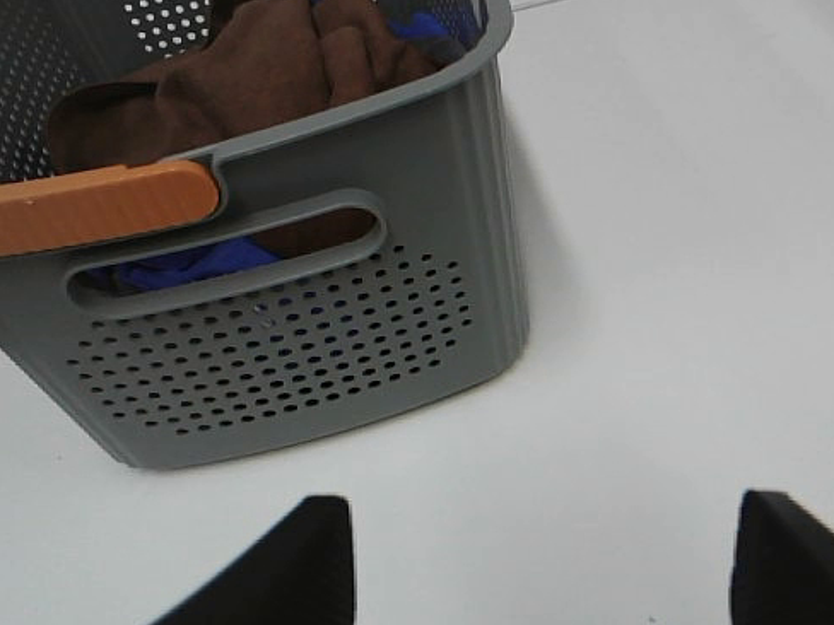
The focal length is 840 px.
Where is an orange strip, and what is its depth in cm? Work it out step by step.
Location: (98, 209)
Edge pixels: (99, 169), (111, 242)
Apparent size = sqrt((111 - 99)^2 + (242 - 169)^2) = 74 px
Real size: about 2.5 cm
Depth = focal length * real size / apparent size = 840 * 2.5 / 74 = 28.4 cm
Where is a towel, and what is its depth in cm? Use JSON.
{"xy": [253, 60], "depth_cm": 42.1}
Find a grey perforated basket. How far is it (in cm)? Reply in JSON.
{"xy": [339, 325], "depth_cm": 37.4}
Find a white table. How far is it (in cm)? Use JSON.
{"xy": [802, 250], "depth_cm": 49.5}
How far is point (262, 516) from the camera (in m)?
0.416
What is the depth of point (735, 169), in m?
0.548
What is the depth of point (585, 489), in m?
0.407
